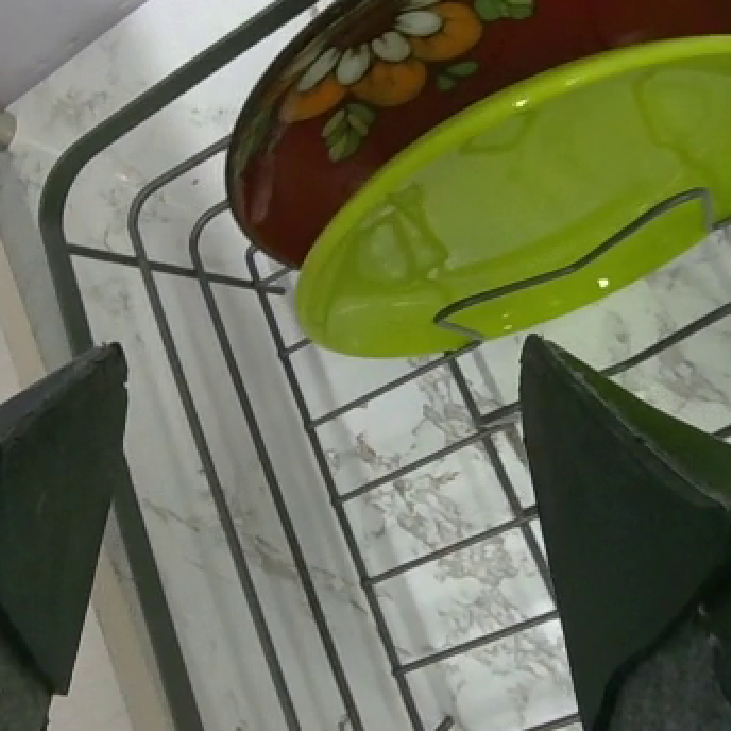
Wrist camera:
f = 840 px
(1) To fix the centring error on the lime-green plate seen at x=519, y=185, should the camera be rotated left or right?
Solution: Right.
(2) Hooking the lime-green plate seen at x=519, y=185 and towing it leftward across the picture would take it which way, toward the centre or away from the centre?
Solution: Toward the centre.
